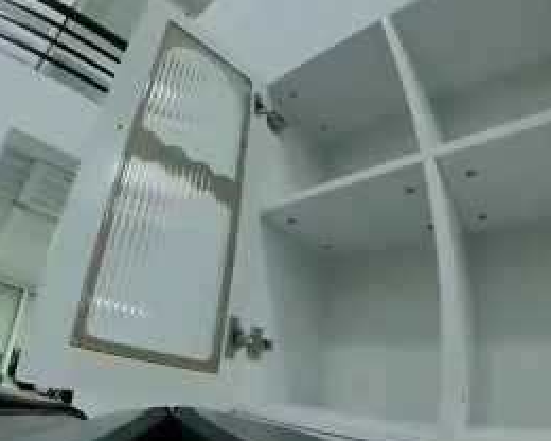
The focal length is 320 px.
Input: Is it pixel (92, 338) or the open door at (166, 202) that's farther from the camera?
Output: the open door at (166, 202)
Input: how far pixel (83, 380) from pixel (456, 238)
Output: roughly 18.6 inches
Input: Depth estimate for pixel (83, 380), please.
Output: roughly 10.4 inches
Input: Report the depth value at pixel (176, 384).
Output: roughly 13.9 inches
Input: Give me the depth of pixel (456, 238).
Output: roughly 16.2 inches
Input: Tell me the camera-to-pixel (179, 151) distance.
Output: roughly 17.8 inches
